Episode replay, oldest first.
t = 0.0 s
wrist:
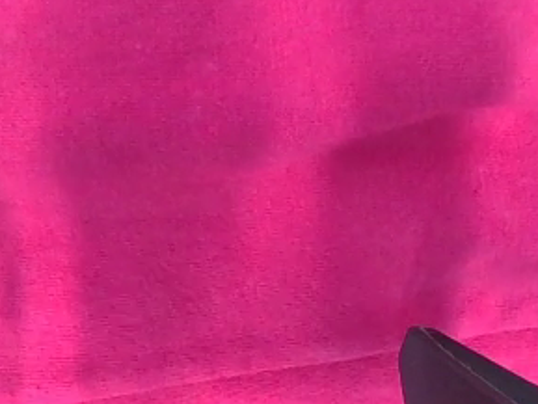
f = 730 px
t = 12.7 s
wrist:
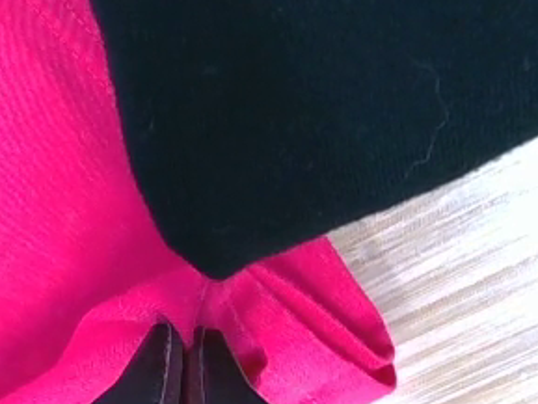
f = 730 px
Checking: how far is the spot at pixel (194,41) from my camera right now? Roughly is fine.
0.09 m

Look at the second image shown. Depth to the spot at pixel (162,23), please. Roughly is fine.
0.08 m

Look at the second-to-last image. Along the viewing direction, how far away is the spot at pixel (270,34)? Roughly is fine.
0.14 m

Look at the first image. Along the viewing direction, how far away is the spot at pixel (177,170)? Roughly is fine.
0.15 m

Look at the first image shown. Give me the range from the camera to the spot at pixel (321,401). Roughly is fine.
0.16 m

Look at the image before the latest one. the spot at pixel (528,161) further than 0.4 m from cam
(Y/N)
N

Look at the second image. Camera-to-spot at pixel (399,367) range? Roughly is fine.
0.19 m

